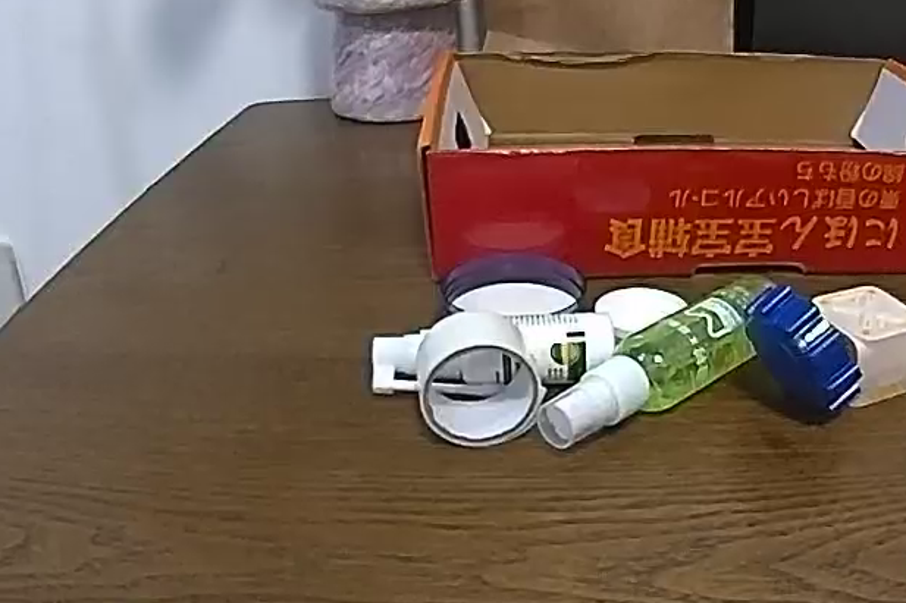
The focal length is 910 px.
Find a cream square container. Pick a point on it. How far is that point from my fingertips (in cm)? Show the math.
Where the fingertips would meet: pixel (565, 588), depth ~ 13.1 cm
Cream square container: pixel (872, 339), depth ~ 33.8 cm
Forward = object depth - fingertip depth = 33.8 - 13.1 = 20.7 cm
Right of the fingertips ~ 11.9 cm
Down from the fingertips ~ -4.0 cm
Straight-line distance = sqrt(forward**2 + right**2 + down**2) = sqrt(20.7**2 + 11.9**2 + (-4.0)**2) = 24.2 cm
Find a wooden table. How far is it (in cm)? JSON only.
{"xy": [426, 596], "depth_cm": 26.6}
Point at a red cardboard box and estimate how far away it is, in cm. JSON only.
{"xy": [727, 222], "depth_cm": 43.5}
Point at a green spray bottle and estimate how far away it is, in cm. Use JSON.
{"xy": [661, 361], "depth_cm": 33.5}
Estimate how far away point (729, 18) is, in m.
0.667
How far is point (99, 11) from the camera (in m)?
0.743
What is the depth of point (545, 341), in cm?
35.1
